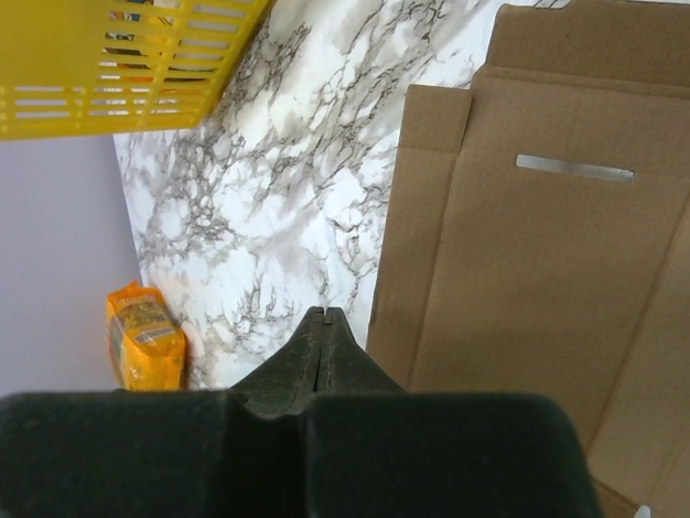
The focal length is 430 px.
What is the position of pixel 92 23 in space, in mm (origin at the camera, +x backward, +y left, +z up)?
(-274, 162, 150)

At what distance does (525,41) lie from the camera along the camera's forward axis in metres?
0.148

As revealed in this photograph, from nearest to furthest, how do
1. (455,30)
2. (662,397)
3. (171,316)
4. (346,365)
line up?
(346,365) → (662,397) → (455,30) → (171,316)

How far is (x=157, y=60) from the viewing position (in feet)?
1.075

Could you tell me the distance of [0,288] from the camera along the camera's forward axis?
61.9 cm

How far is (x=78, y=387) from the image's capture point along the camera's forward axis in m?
0.645

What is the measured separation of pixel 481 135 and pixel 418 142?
2.3 cm

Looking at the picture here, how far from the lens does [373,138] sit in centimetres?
26.4

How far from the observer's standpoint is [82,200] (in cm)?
71.3

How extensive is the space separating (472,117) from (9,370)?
28.14 inches

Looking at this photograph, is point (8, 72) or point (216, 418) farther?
point (8, 72)

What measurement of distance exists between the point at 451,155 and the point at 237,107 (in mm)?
279

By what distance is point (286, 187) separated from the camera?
344mm

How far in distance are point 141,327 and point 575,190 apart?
551mm

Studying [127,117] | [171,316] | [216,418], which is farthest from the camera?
[171,316]

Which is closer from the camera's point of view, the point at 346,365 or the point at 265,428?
the point at 265,428

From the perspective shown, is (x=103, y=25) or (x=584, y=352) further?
(x=103, y=25)

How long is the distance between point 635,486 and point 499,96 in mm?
162

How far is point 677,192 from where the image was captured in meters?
0.142

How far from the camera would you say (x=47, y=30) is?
10.51 inches

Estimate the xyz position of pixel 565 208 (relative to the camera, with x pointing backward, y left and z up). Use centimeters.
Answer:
(-15.7, -8.1, 1.8)

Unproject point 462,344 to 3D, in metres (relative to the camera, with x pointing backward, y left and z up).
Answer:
(-0.185, -0.050, -0.037)

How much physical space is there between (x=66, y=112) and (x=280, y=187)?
7.09 inches
